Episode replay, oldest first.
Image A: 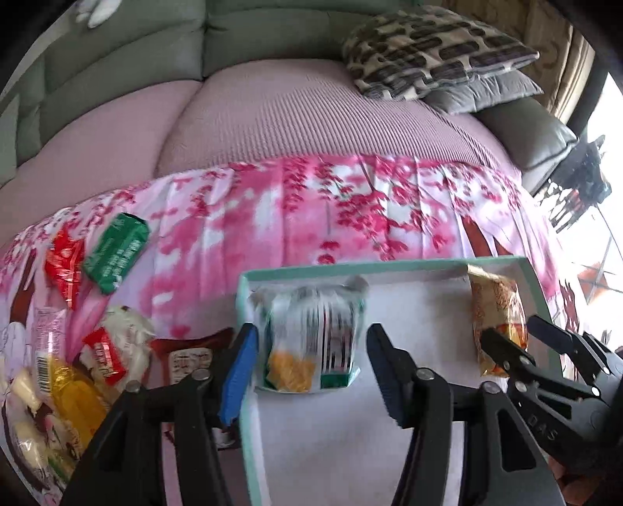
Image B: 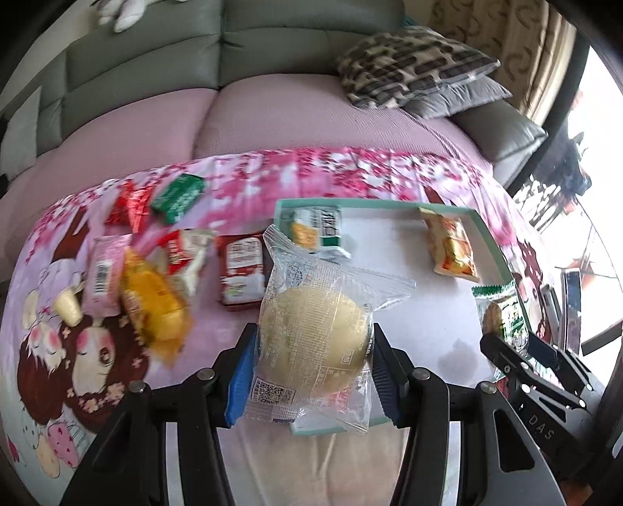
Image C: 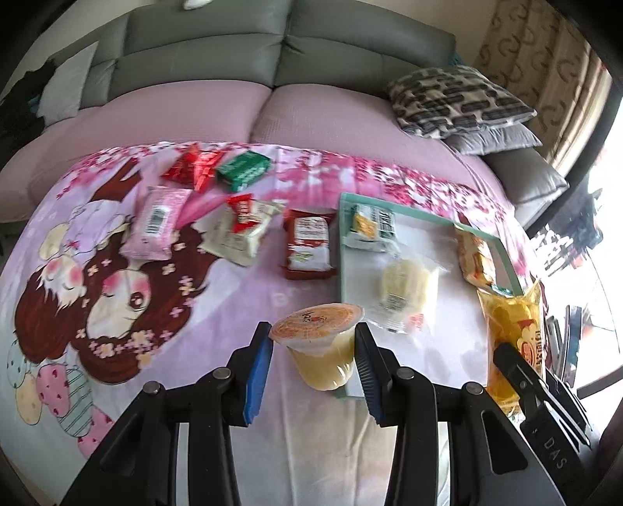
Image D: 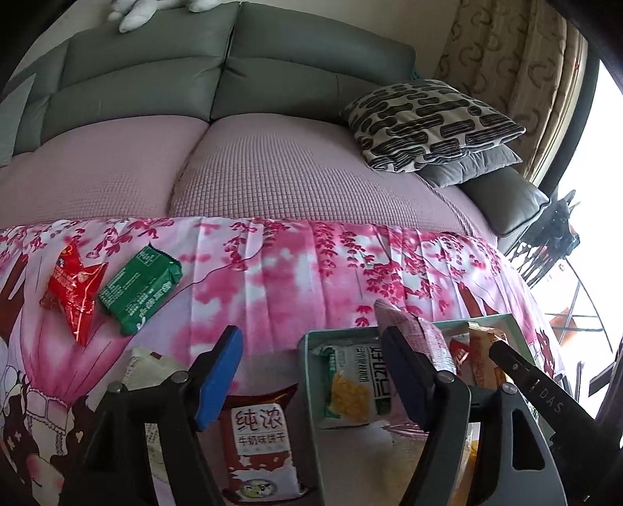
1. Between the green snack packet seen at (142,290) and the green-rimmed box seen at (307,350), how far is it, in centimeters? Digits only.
13.1
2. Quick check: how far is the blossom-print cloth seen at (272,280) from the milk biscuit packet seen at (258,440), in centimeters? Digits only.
13.7
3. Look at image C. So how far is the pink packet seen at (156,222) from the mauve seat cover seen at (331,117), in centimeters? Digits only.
46.1
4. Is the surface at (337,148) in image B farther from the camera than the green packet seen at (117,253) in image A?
yes
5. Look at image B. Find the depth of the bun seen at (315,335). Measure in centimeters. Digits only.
9.7
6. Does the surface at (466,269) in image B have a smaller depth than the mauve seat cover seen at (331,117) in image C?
yes
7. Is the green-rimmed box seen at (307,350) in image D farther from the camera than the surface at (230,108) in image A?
no
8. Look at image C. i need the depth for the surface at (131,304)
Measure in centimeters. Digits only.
18.7
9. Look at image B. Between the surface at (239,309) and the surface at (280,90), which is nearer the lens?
surface at (239,309)
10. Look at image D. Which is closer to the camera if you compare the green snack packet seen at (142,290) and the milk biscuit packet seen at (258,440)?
milk biscuit packet
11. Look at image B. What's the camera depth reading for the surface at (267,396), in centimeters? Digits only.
9.9
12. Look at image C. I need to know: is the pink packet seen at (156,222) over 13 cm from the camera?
yes
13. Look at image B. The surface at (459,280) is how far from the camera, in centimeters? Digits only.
25.4
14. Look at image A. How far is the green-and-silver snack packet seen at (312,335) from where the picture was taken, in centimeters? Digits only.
13.1
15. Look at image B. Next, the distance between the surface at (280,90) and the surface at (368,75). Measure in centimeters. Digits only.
23.6
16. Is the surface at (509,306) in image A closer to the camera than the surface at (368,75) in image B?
yes
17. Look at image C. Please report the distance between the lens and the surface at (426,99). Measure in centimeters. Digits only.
46.4
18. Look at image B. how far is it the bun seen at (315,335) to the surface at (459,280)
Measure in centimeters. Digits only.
24.0
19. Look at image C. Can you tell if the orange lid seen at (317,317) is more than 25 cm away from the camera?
no
